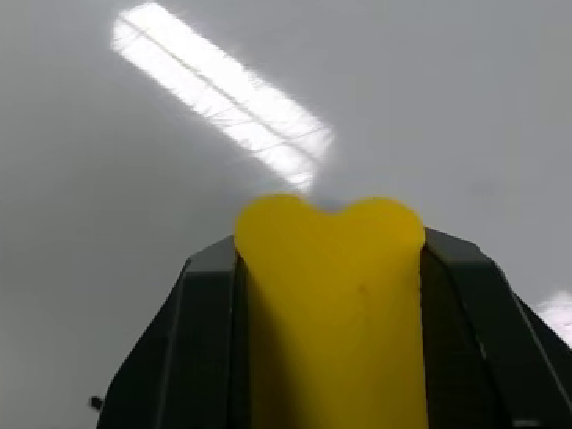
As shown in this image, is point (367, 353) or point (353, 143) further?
point (353, 143)

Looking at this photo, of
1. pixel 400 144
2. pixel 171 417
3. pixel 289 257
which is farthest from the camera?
pixel 400 144

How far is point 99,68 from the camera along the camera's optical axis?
12.4 centimetres

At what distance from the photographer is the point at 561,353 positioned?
2.72 inches

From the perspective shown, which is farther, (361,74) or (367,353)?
(361,74)

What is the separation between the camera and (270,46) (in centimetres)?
12.2

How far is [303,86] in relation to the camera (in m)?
0.121

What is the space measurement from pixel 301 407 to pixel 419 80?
67mm

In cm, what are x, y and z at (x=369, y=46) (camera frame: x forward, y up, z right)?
(12.1, 3.3, 1.6)

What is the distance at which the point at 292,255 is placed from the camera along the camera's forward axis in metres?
0.085

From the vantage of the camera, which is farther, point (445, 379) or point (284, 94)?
point (284, 94)

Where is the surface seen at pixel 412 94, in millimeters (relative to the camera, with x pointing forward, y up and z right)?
(119, 23, 24)

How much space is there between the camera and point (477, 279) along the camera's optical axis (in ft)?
0.250

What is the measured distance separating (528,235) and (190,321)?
0.069m

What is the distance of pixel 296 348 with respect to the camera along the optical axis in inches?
3.29

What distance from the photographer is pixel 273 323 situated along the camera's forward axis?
0.275 feet

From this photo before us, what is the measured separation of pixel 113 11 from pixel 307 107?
45 millimetres

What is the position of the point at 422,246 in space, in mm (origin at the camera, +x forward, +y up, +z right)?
(87, -4, 19)

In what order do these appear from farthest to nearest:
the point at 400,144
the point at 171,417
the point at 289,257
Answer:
1. the point at 400,144
2. the point at 289,257
3. the point at 171,417

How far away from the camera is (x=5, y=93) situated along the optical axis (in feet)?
0.408

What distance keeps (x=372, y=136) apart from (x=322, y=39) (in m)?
0.022

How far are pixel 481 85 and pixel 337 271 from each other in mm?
55

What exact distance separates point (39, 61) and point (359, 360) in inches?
3.51
